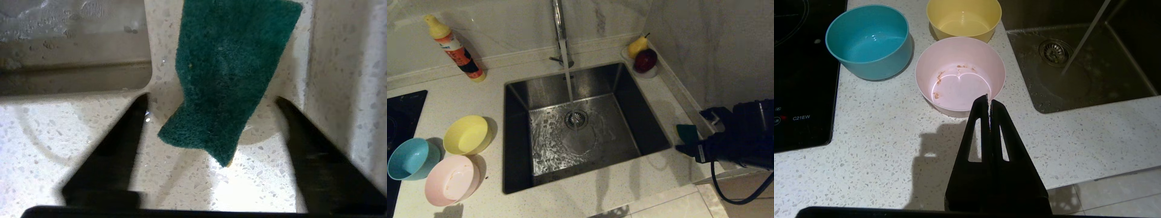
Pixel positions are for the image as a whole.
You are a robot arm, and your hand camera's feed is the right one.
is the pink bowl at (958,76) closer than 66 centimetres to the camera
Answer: yep
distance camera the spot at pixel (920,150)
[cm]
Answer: The spot at pixel (920,150) appears at a camera distance of 26.7 centimetres.
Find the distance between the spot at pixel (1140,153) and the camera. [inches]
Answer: From the lens, the spot at pixel (1140,153) is about 11.1 inches away.
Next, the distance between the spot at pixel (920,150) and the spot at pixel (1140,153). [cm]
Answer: Taking depth into account, the spot at pixel (920,150) and the spot at pixel (1140,153) are 31.2 centimetres apart.
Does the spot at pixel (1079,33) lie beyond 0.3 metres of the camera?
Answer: yep
